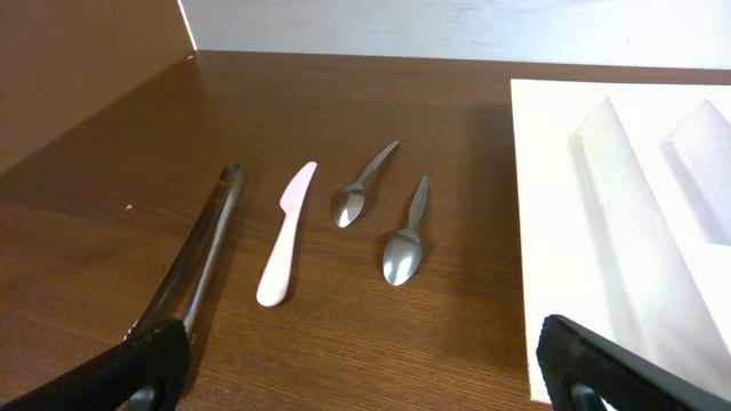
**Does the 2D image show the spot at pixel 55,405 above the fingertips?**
no

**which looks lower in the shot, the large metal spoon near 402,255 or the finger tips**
the finger tips

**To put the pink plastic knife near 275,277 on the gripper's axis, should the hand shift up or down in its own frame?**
down

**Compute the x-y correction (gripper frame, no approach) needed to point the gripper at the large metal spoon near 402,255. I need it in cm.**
3 cm right, 8 cm down

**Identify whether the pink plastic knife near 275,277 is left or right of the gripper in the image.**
left

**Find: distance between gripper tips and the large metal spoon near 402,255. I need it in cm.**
18 cm

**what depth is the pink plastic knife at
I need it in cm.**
28 cm

